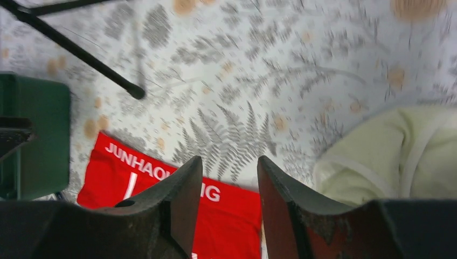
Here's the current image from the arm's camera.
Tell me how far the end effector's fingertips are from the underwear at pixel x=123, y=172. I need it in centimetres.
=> 29
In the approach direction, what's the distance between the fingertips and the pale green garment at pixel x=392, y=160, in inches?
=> 1
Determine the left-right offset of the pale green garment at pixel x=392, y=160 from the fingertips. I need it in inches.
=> 5 to the right
